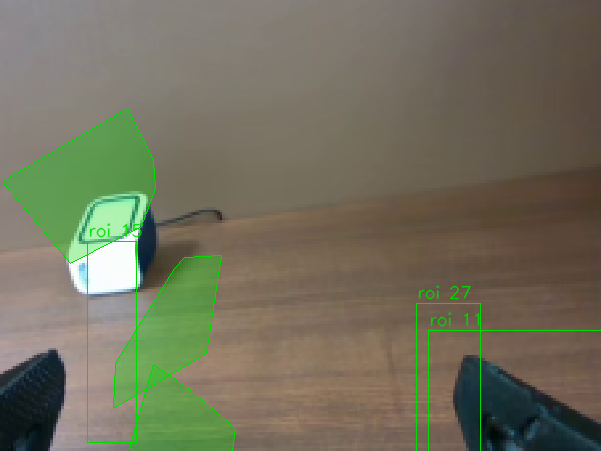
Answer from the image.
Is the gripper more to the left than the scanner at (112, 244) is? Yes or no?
No
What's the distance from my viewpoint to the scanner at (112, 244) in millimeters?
489
